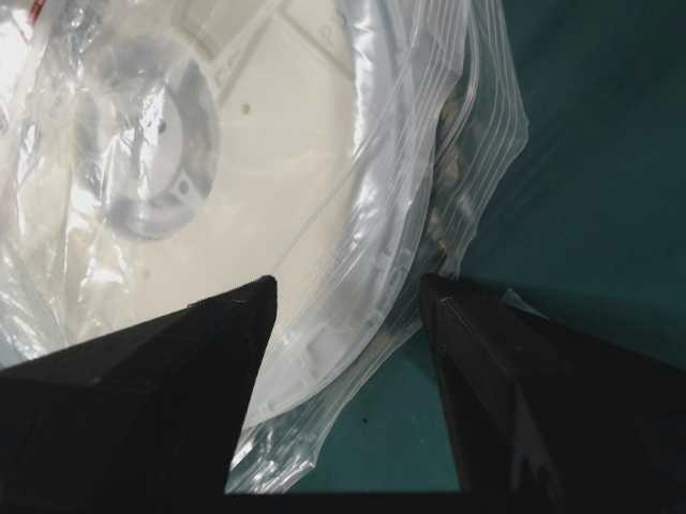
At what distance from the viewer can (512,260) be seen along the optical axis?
16.0 centimetres

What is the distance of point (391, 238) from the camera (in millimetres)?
163

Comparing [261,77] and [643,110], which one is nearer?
[643,110]

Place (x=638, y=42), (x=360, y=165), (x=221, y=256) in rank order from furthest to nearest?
(x=221, y=256) → (x=360, y=165) → (x=638, y=42)

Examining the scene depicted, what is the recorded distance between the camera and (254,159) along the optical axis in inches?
7.12

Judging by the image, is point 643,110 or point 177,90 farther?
point 177,90

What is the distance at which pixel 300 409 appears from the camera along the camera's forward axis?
0.189m

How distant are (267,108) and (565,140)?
73 millimetres

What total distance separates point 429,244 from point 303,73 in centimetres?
5.2

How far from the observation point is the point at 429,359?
17.2cm

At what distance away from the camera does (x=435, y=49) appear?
0.154 meters

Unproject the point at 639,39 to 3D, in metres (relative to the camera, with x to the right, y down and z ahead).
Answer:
(0.061, -0.046, 0.142)

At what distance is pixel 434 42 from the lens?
0.503 ft

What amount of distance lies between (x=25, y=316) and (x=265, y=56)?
12.6 centimetres

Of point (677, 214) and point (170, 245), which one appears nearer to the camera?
point (677, 214)

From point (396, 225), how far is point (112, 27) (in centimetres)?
10.3

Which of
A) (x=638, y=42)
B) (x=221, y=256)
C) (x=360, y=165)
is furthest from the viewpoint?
(x=221, y=256)

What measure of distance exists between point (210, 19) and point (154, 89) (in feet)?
0.088

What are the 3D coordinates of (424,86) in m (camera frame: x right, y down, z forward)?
(0.019, -0.040, 0.156)

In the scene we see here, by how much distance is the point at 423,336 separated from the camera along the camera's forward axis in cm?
17.2

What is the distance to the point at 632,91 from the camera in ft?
0.471

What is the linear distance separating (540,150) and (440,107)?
2.4cm

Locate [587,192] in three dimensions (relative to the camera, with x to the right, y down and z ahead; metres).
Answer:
(0.054, -0.016, 0.150)
